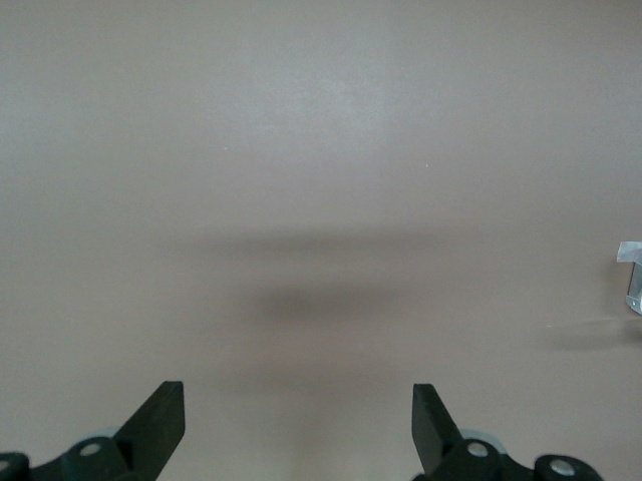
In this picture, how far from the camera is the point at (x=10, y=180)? approximately 53.4 cm
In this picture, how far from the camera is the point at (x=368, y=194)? approximately 53.8 cm
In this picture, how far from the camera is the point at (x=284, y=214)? approximately 54.4 cm
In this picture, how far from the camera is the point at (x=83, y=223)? approximately 54.7 cm
